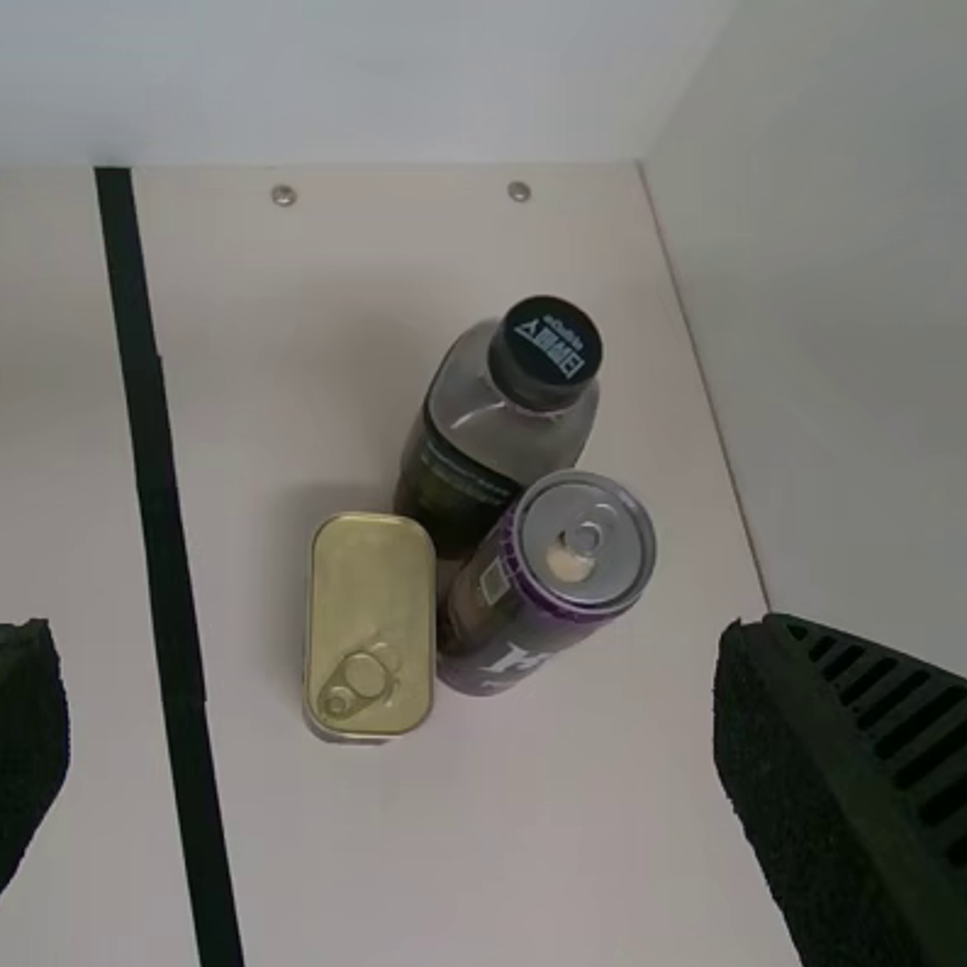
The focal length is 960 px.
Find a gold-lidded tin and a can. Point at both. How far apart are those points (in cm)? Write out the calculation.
Gold-lidded tin: pixel (369, 692), depth ≈ 41.4 cm
Can: pixel (563, 561), depth ≈ 34.0 cm
Gap across the image ≈ 9.4 cm
Depth gap = 41.4 - 34.0 = 7.4 cm
Total distance = √(gap across the image² + depth gap²) = √(9.4² + 7.4²) = 12.0 cm
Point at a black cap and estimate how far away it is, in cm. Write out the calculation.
Location: (546, 351)
Edge pixels: (514, 400), (575, 308)
Apparent size = √((575 - 514)² + (400 - 308)²) = 110 px
Physical size ≈ 4.1 cm
Distance from the camera = focal length × physical size / apparent size = 960 × 4.1 / 110 = 35.8 cm
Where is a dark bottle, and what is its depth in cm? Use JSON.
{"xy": [510, 407], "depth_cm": 36.3}
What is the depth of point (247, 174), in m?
0.529
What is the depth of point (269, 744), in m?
0.441
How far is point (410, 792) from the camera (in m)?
0.450
